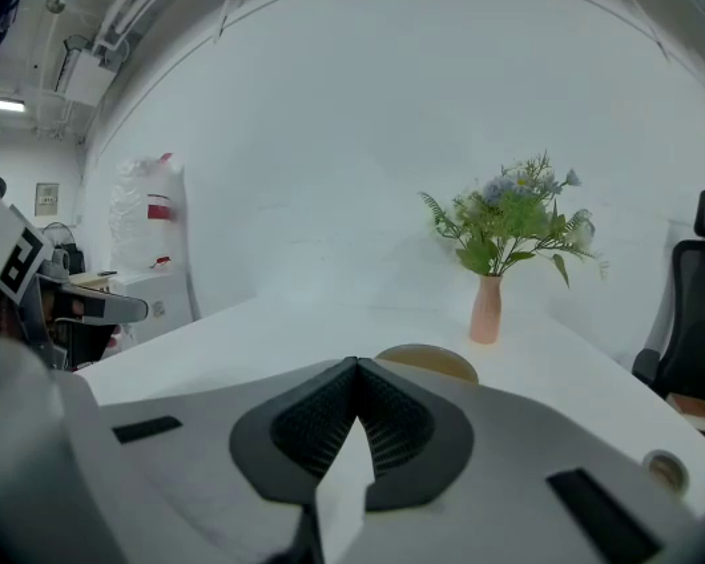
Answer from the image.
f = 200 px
### Give me the direct distance from pixel (480, 359) to pixel (269, 237). Give it in cm. A rough figure will do.
The direct distance between pixel (480, 359) and pixel (269, 237) works out to 65 cm.

### Give me the direct distance from pixel (503, 149) to pixel (369, 270). Give it in cm. A rough figure will do.
The direct distance between pixel (503, 149) and pixel (369, 270) works out to 50 cm.

### Give me the direct distance from pixel (216, 345) to pixel (401, 198). Give it in cm. A rough figure will do.
The direct distance between pixel (216, 345) and pixel (401, 198) works out to 54 cm.

### Nearer to camera: pixel (503, 149), or pixel (269, 237)?
Between pixel (269, 237) and pixel (503, 149), the nearer to the camera turns out to be pixel (503, 149).

### Determine whether pixel (480, 359) or pixel (369, 270) is closer to the camera.
Comparing pixel (480, 359) and pixel (369, 270), the smaller distance from the camera belongs to pixel (480, 359).

### what depth is pixel (216, 345) at
Give it in cm. A rough figure will do.
The distance from the camera to pixel (216, 345) comes out to 36 cm.

